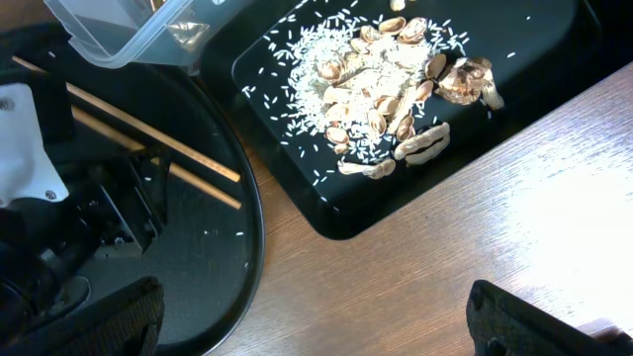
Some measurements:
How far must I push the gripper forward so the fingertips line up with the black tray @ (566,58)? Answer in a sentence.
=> In the pointing direction, the distance still to close between the jaws and the black tray @ (566,58) is 0.186 m.
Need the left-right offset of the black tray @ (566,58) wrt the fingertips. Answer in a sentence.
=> Relative to the jaws, the side-to-side position of the black tray @ (566,58) is 0.190 m to the right.
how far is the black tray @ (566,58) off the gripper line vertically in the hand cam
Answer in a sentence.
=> Aligning the fingers with the black tray @ (566,58), as seen in the wrist camera, takes a vertical move of 0.053 m up.
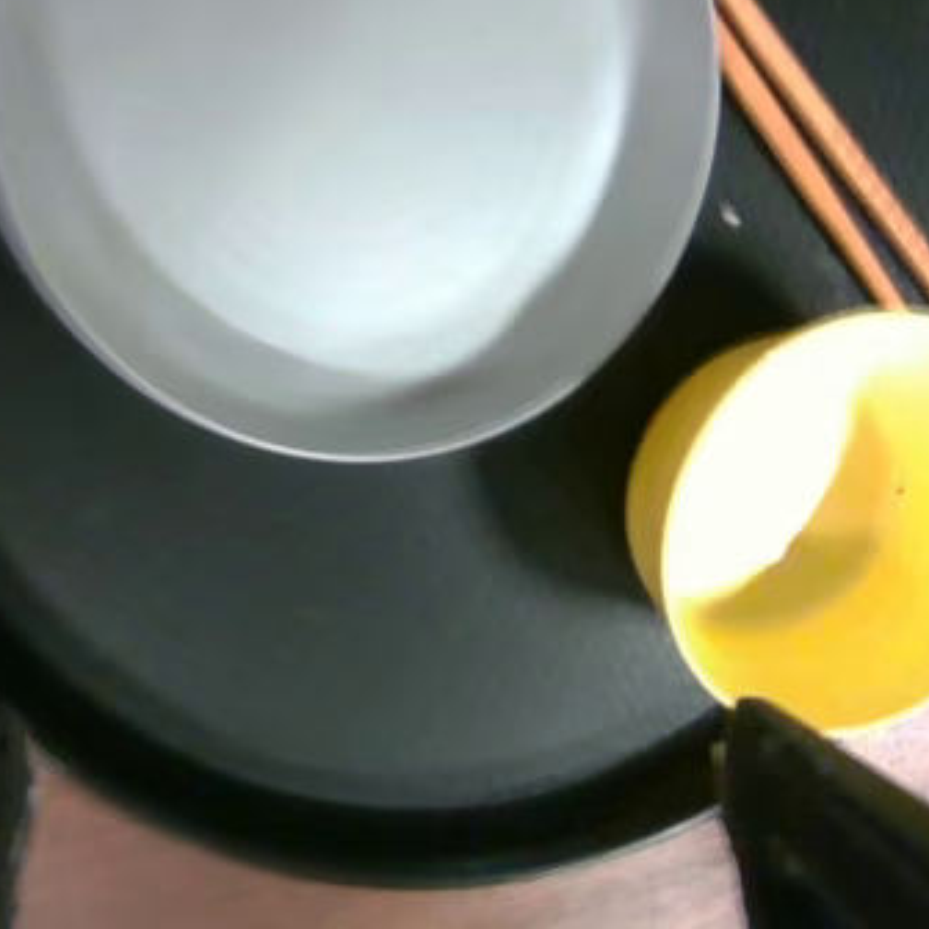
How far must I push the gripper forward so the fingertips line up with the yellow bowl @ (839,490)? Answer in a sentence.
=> In the pointing direction, the distance still to close between the jaws and the yellow bowl @ (839,490) is 0.184 m.
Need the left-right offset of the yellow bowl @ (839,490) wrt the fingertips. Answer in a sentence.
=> Relative to the jaws, the side-to-side position of the yellow bowl @ (839,490) is 0.149 m to the right.
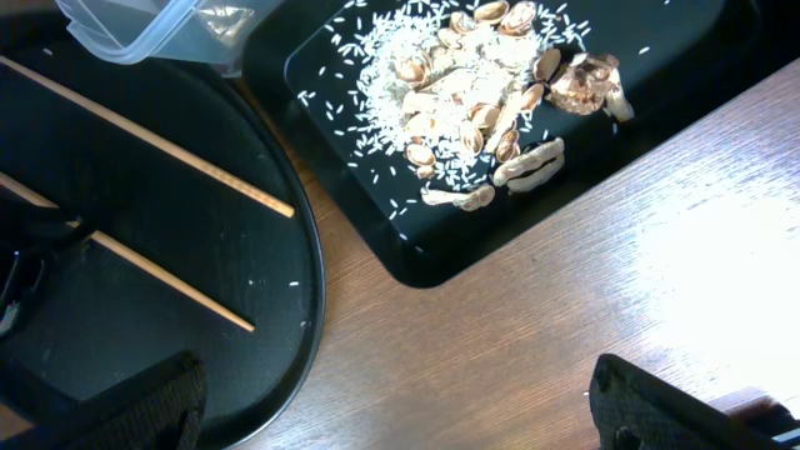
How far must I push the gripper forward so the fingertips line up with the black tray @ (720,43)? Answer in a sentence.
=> In the pointing direction, the distance still to close between the jaws and the black tray @ (720,43) is 0.188 m.
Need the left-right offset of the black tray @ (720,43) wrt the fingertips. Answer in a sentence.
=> Relative to the jaws, the side-to-side position of the black tray @ (720,43) is 0.188 m to the right.
